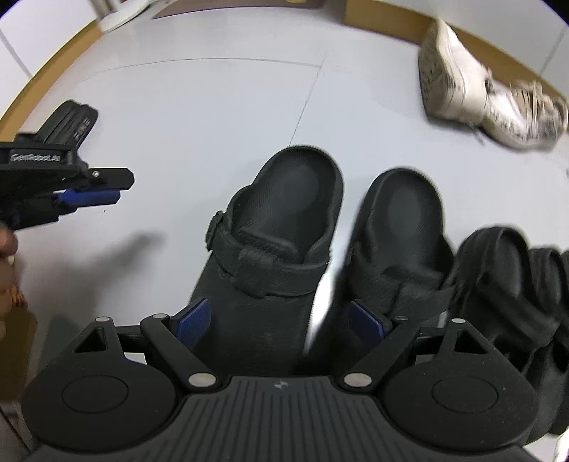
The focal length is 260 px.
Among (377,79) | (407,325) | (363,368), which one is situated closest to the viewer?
(363,368)

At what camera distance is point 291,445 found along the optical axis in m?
0.037

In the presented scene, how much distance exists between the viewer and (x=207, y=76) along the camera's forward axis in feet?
1.311

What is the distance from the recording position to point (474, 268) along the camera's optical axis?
0.216 meters

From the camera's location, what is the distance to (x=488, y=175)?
1.008 ft

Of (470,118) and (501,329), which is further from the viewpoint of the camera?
(470,118)

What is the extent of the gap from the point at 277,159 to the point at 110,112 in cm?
39.1

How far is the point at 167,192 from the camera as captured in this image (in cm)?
31.9

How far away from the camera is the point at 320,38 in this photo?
43.0cm

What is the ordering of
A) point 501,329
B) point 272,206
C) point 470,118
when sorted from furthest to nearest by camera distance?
point 470,118 → point 272,206 → point 501,329

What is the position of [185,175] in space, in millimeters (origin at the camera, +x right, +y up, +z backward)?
(-127, 87, -326)

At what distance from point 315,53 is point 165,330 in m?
0.515

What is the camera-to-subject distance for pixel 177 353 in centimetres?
6.6

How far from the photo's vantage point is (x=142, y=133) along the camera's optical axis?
362 mm

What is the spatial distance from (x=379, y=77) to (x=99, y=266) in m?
0.533

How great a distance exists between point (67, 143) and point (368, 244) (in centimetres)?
52.5

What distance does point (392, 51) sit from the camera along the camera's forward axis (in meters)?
0.412

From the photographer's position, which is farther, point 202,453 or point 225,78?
point 225,78

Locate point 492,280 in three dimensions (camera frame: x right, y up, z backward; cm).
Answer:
(19.6, -3.7, -18.7)

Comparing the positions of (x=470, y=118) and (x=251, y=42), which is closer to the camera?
(x=470, y=118)

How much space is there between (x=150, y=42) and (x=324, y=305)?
75.1 centimetres

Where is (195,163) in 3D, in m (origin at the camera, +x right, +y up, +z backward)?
(-0.115, 0.104, -0.331)

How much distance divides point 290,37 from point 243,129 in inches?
11.66
